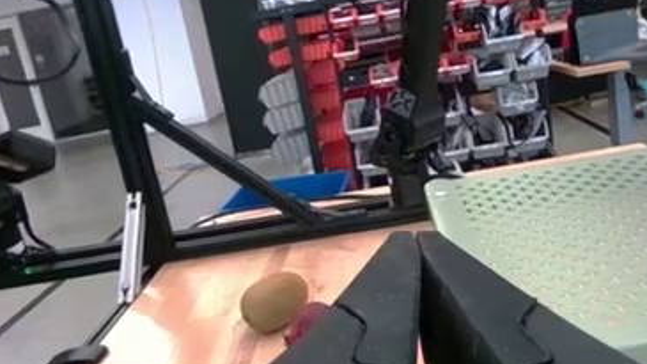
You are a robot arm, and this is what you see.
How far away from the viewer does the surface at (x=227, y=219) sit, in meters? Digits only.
0.906
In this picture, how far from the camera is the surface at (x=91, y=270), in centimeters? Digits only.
83.8
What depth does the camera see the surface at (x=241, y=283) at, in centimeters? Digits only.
70.9
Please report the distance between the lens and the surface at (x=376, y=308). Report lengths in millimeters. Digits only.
72
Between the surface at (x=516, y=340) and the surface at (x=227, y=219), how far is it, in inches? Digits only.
33.9
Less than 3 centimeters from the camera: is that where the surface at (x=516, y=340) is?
No.
